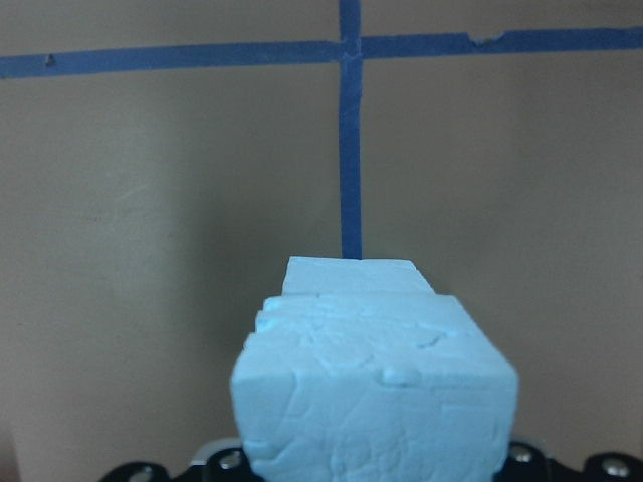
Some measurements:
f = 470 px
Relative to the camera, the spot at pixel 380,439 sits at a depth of 4.2 in.
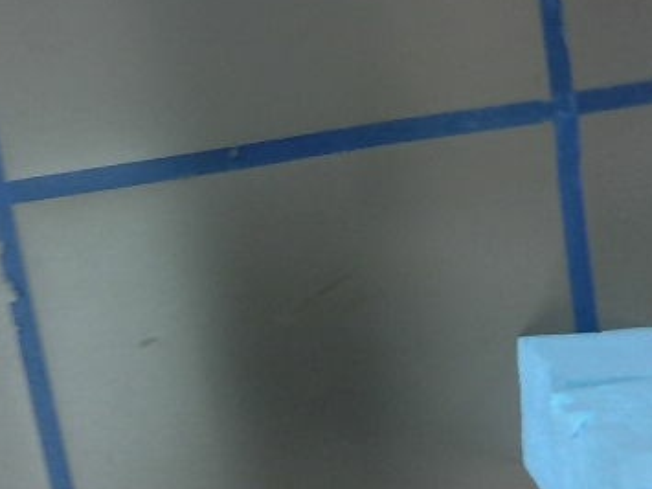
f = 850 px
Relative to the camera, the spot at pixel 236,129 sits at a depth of 15.5 in.
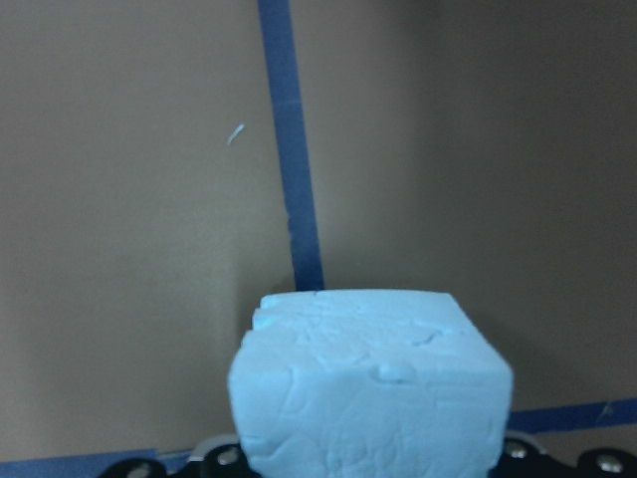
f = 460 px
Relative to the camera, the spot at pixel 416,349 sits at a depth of 4.3 in.
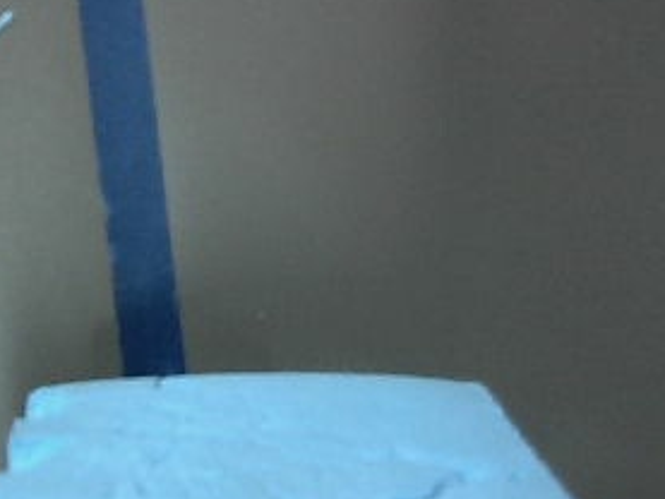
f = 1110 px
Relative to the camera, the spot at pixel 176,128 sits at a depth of 6.7 in.
